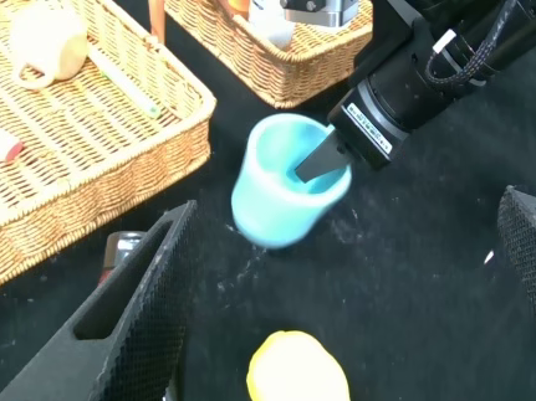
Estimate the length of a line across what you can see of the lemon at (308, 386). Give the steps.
Physical size ≈ 6.7 cm
Opposite edges: (246, 386), (348, 386)
Size in the image = 348 − 246 = 102 px
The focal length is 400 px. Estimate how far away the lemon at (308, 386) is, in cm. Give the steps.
Depth = focal length × physical size ÷ size in the image = 400 × 6.7 ÷ 102 = 26.3 cm
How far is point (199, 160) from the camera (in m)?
0.38
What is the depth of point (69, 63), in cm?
37.4
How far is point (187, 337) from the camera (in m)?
0.30
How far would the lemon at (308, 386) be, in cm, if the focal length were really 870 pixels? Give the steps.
Depth = focal length × physical size ÷ size in the image = 870 × 6.7 ÷ 102 = 57.1 cm
